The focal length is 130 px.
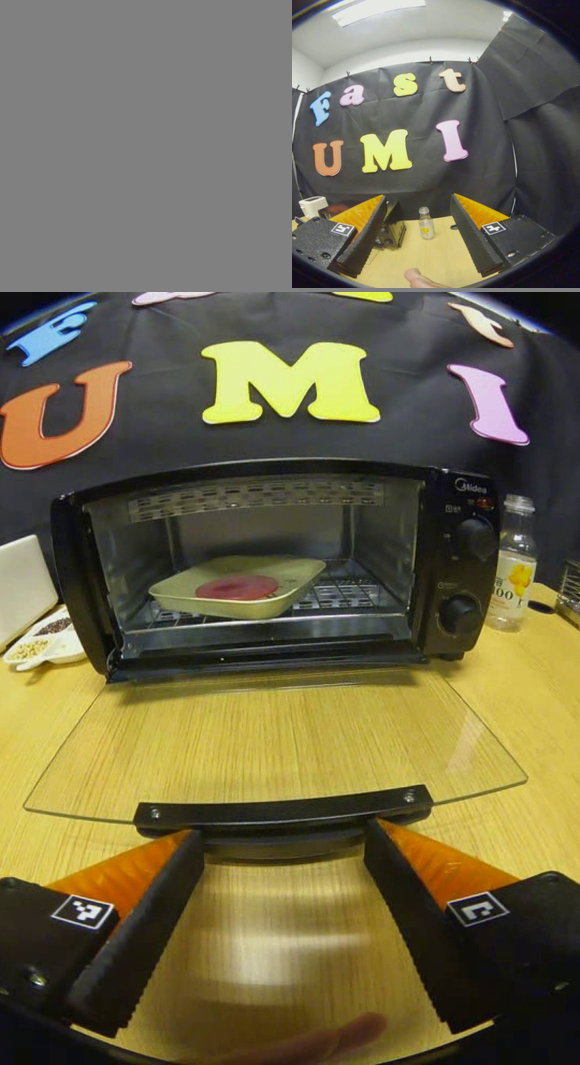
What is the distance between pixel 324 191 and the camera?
636 mm

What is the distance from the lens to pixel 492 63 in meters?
0.773

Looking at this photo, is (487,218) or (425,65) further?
(425,65)

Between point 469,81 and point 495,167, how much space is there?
78.7 centimetres

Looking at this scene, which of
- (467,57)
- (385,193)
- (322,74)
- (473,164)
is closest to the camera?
(385,193)

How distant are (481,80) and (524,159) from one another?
795 mm

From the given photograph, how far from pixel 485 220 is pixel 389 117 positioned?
2.911 ft

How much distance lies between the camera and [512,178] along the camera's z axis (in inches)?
31.96

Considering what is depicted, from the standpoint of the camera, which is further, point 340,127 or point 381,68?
point 381,68

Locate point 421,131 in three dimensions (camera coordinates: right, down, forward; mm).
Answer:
(-93, -96, 854)

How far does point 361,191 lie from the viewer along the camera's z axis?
0.703 meters

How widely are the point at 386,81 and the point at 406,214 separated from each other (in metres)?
1.145

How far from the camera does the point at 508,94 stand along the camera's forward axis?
746 millimetres

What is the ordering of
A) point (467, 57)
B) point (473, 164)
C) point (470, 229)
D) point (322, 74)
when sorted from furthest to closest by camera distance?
point (322, 74)
point (467, 57)
point (473, 164)
point (470, 229)

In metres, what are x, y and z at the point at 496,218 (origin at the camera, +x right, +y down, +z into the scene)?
(0.055, 0.070, 0.084)

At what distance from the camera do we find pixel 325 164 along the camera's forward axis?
686 millimetres

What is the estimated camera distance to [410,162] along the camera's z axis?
0.808 meters

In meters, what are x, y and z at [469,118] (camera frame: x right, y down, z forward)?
(0.240, -0.198, 0.875)

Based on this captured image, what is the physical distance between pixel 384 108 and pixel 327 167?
0.674 metres

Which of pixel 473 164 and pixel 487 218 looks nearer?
pixel 487 218

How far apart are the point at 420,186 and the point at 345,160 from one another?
1.869 ft

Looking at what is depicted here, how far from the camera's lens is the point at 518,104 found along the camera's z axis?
2.233ft

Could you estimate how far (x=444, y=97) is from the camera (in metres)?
0.900
